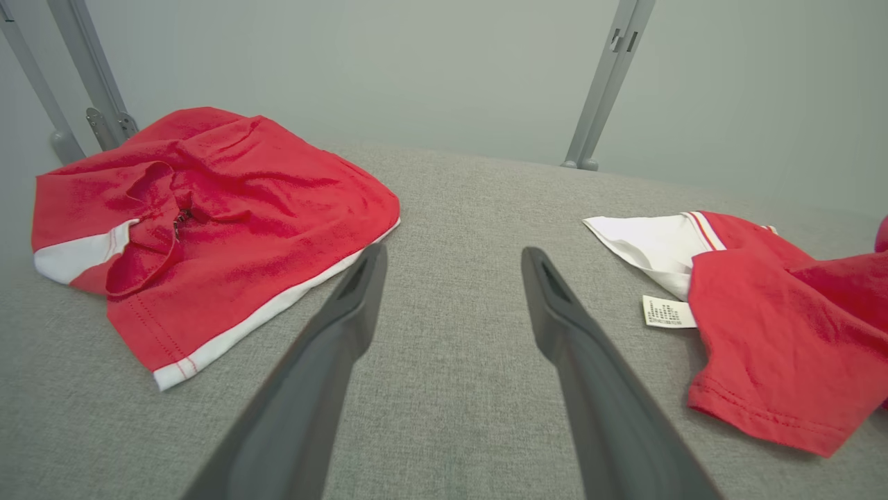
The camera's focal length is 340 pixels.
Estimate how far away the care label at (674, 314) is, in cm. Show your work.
Real size ≈ 3.4 cm
Opposite edges: (644, 309), (693, 318)
Size in the image = √((693 - 644)² + (318 - 309)²) = 50 px
Depth = focal length × real size / size in the image = 340 × 3.4 / 50 = 23.1 cm
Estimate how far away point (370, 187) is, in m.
0.284
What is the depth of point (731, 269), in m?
0.259
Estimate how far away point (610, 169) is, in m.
0.756
